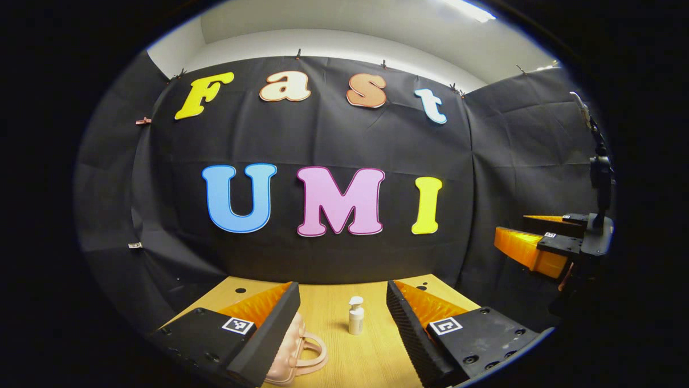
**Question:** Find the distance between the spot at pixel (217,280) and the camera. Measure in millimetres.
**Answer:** The depth is 752 millimetres.

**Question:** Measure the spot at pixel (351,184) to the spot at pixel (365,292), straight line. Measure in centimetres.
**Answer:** Roughly 57.5 centimetres.

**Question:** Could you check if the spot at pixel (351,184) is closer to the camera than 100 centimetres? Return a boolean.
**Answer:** true

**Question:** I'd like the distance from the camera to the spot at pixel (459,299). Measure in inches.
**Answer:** Its depth is about 22.5 inches.

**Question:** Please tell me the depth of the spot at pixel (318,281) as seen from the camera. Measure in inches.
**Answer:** The spot at pixel (318,281) sits about 31.8 inches away.

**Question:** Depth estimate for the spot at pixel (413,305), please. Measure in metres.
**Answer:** Roughly 0.091 metres.

